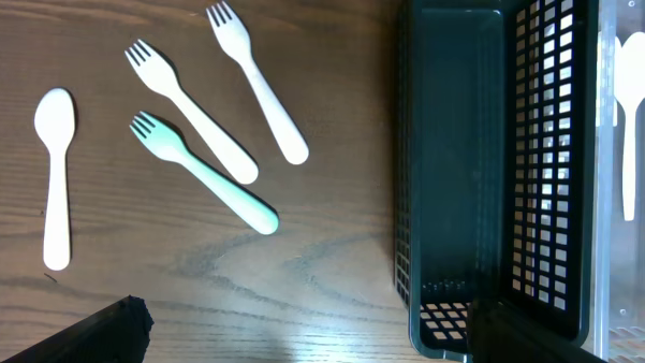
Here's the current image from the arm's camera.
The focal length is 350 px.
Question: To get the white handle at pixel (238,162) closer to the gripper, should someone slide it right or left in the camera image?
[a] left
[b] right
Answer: b

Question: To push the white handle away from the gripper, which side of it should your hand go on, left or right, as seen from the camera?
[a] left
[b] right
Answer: b

